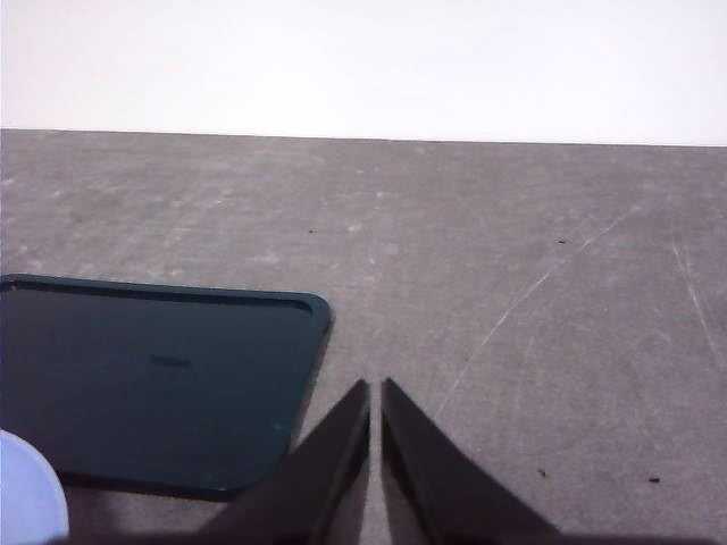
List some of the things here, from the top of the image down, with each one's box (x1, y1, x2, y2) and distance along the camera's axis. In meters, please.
1. dark green tray: [0, 275, 331, 500]; 0.293 m
2. light blue round object: [0, 431, 68, 545]; 0.222 m

